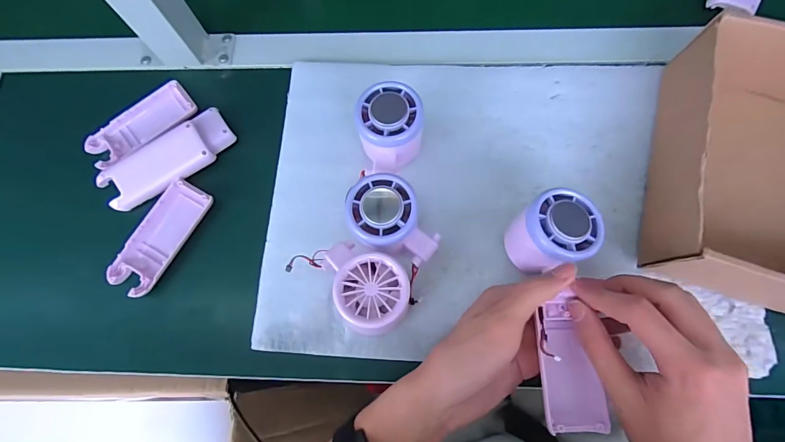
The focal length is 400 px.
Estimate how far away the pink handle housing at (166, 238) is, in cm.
35.3
